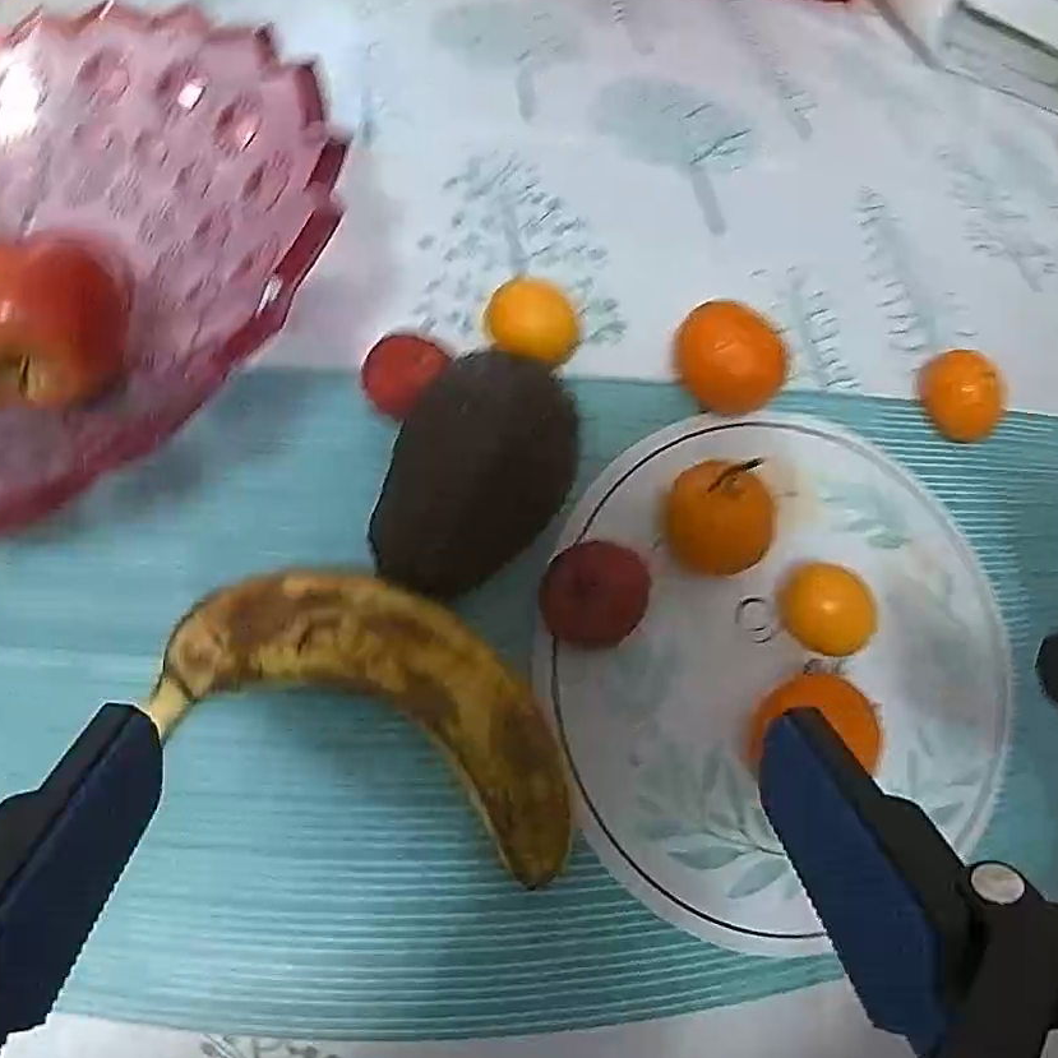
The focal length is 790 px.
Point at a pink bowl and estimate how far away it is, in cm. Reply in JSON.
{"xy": [161, 138], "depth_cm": 30.2}
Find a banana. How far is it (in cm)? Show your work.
Pixel: (360, 634)
Edges: (182, 620), (567, 779)
Size in the image = sqrt((567 - 182)^2 + (779 - 620)^2) = 417 px
Real size ≈ 12.0 cm
Depth = focal length * real size / size in the image = 790 * 12.0 / 417 = 22.7 cm
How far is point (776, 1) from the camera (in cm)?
47.0
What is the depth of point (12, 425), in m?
0.258
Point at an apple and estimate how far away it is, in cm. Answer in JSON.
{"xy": [33, 317], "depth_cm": 22.1}
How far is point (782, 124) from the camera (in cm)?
39.4
